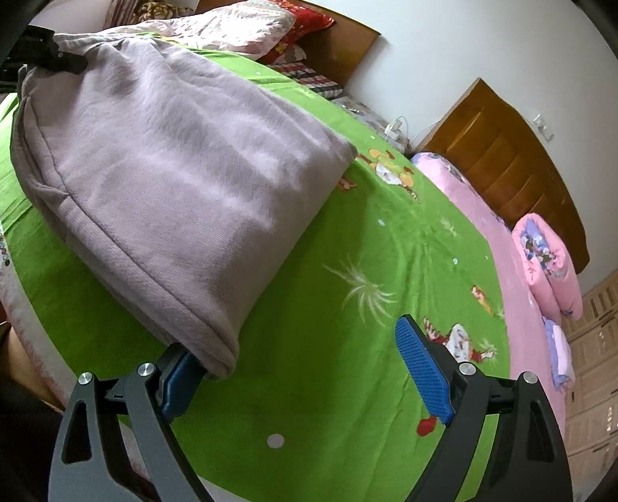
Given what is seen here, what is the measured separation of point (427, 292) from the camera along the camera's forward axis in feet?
0.80

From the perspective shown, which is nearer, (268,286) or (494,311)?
(268,286)

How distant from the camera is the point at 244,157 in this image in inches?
5.57

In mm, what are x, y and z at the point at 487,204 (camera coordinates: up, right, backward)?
(302, 1126, -1219)

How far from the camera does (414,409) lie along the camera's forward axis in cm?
15.5

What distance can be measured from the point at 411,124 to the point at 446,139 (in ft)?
0.86

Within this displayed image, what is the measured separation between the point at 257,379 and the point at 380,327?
109 mm

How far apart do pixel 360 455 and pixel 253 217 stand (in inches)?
6.55

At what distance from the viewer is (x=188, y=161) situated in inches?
4.77

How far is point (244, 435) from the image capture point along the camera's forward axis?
102mm

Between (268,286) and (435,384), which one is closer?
(435,384)

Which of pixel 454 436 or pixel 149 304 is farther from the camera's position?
pixel 149 304

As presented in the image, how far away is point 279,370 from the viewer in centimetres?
13.3

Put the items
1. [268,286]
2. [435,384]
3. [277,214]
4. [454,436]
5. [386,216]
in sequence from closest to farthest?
1. [454,436]
2. [435,384]
3. [277,214]
4. [268,286]
5. [386,216]

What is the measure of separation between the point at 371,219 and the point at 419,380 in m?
0.20

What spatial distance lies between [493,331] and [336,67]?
1.59m

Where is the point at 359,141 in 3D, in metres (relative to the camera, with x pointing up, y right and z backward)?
(0.190, 0.087, -0.389)

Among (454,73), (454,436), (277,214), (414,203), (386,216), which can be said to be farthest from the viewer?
(454,73)

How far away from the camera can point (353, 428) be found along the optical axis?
0.13 meters

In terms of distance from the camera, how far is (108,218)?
81 mm

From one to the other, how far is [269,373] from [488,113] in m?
1.58

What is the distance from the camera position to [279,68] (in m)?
1.02

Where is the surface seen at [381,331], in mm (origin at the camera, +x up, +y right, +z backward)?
(-65, 59, -185)
